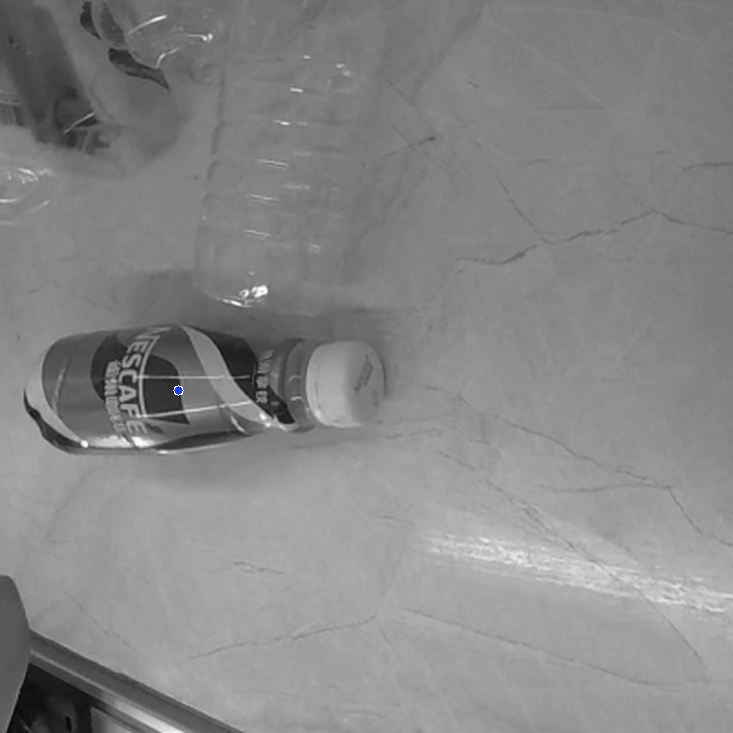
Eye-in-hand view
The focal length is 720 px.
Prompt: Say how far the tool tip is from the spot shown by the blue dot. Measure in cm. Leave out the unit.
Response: 20.6

